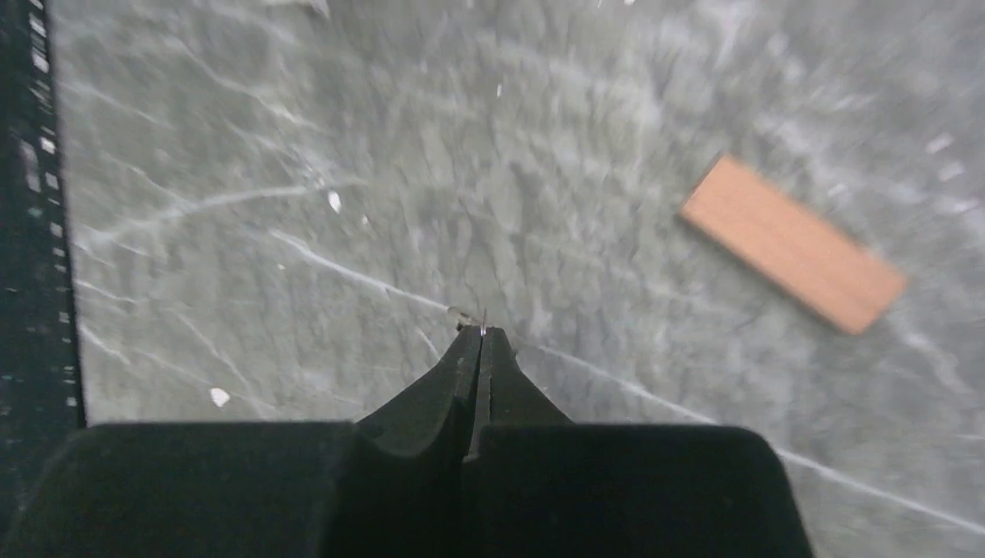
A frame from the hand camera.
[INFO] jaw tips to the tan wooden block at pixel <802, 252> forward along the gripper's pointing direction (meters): 0.036
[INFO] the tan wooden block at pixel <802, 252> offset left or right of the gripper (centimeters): right: 10.9
